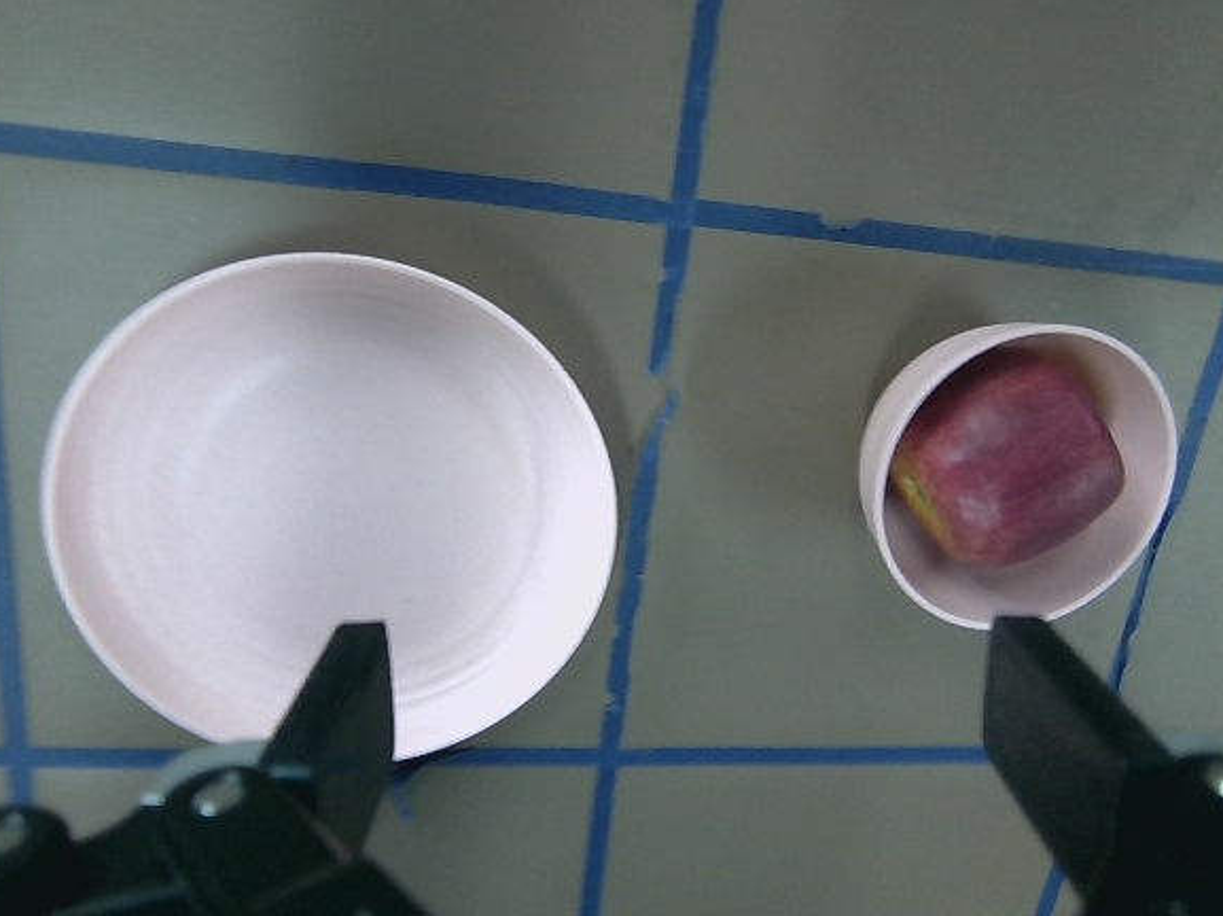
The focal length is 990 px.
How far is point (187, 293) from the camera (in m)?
0.32
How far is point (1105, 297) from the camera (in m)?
0.41
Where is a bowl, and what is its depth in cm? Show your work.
Position in the image: (1056, 582)
Edge pixels: (859, 476), (1173, 476)
Apparent size = 1173 − 859 = 314 px
Physical size ≈ 12.0 cm
Depth = focal length × physical size / apparent size = 990 × 12.0 / 314 = 37.8 cm
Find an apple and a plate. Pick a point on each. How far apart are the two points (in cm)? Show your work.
Apple: at (1005, 465), depth ≈ 35.6 cm
Plate: at (312, 439), depth ≈ 36.5 cm
Difference across the image ≈ 25.2 cm
Depth difference = 36.5 − 35.6 = 0.9 cm
Straight-line distance = √(difference across the image² + depth difference²) = √(25.2² + 0.9²) = 25.2 cm
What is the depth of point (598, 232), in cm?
36.2
